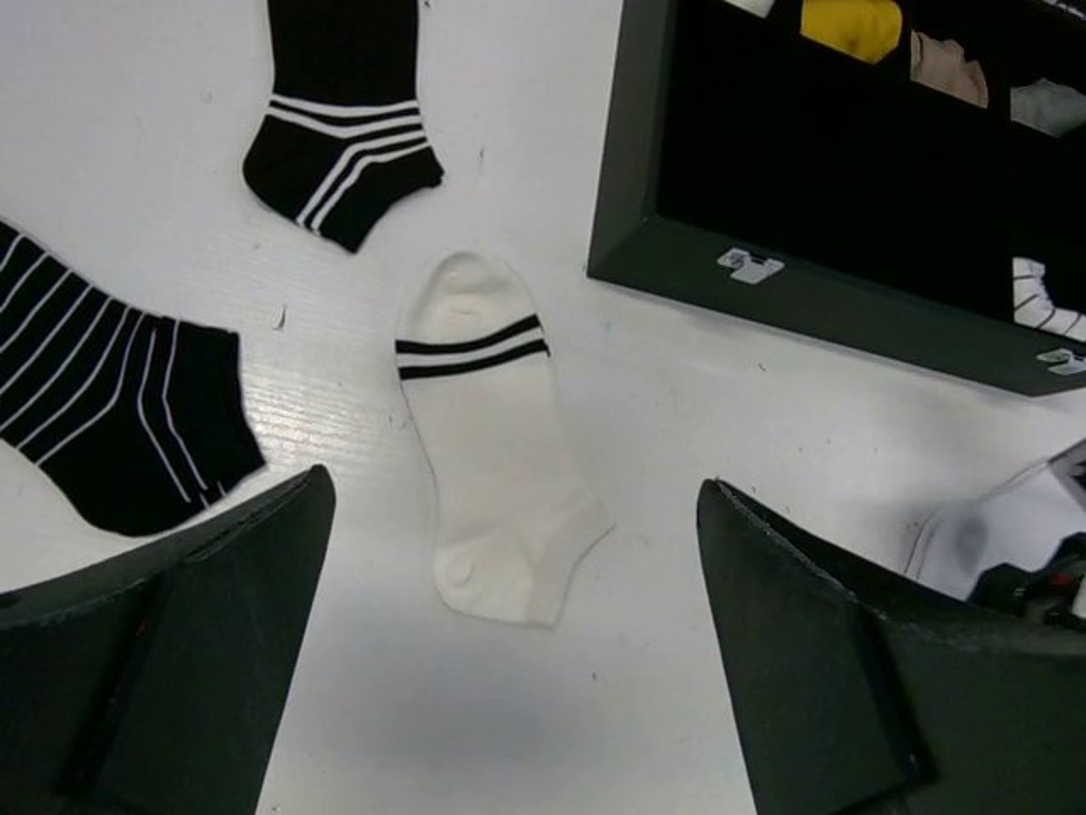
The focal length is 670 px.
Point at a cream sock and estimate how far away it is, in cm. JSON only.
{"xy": [491, 450], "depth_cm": 34.6}
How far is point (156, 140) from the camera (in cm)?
32.5
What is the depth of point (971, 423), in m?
0.453
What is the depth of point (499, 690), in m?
0.331
